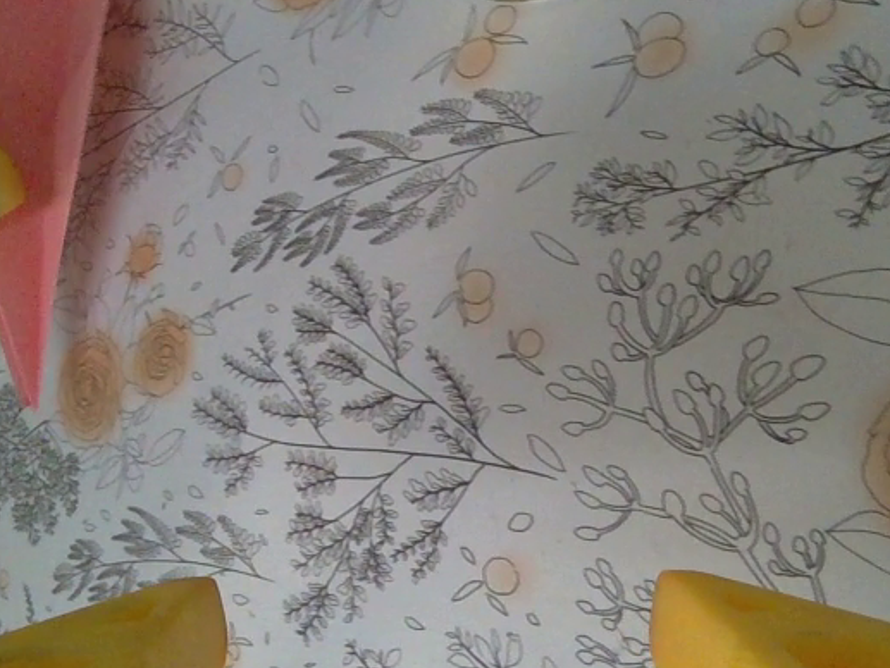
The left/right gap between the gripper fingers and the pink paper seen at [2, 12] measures 15.7 cm to the left.
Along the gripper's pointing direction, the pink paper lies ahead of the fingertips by 20.6 cm.
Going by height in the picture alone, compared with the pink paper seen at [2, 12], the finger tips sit lower.
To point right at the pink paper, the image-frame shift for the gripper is up.
